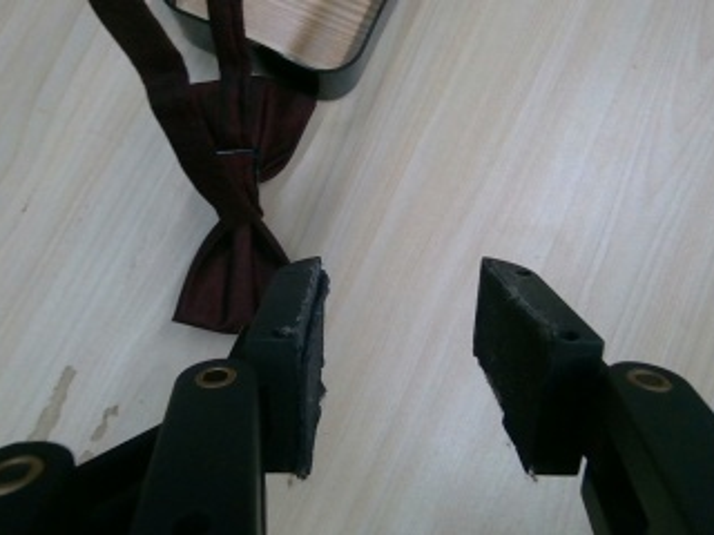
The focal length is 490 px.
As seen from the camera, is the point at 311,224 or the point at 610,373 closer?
the point at 610,373

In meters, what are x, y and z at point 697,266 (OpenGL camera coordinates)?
(0.172, 0.001, -0.242)

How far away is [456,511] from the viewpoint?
224 mm

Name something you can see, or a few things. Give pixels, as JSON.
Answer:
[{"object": "bow tie", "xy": [233, 239]}]

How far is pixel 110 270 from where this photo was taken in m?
0.228

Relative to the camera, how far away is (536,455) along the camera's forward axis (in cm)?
7.8

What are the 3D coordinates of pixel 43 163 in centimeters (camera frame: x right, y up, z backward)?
(-15.0, 5.0, -23.1)

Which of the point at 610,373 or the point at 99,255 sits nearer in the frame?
the point at 610,373

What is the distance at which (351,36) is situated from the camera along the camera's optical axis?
0.775ft

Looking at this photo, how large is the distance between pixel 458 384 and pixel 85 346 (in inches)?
6.89

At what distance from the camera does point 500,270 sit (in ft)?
0.319

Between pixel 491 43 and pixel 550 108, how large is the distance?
45 millimetres

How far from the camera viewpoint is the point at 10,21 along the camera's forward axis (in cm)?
23.8

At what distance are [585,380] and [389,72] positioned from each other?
0.681 ft

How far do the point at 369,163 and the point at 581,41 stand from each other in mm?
131

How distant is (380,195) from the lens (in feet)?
0.780

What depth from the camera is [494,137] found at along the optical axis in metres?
0.244
